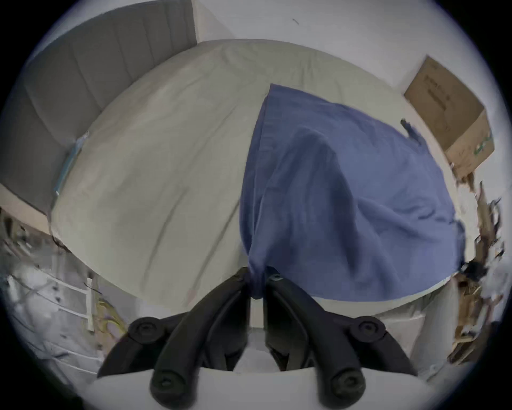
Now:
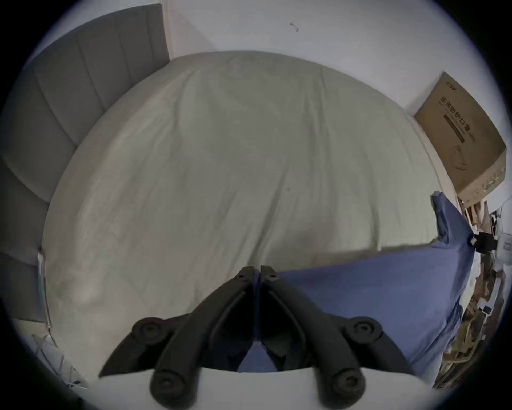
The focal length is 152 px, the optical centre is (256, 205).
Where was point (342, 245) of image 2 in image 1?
[325, 97]
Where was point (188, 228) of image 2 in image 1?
[246, 81]
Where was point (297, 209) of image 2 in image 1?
[299, 83]
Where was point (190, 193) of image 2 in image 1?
[246, 75]
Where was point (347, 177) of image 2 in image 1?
[326, 83]
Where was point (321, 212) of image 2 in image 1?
[311, 87]
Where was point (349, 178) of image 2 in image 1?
[327, 84]
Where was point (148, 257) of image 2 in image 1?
[222, 88]
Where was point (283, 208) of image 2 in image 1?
[292, 82]
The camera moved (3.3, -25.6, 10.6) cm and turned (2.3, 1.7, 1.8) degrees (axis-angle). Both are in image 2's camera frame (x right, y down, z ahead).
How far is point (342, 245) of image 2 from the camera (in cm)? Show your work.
Same point in image 1: (325, 97)
Lens distortion: too large to triangulate
Depth by eye ~ 14.3 cm
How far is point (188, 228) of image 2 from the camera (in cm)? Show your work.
Same point in image 1: (246, 81)
Lens distortion: too large to triangulate
Depth by eye ~ 13.7 cm
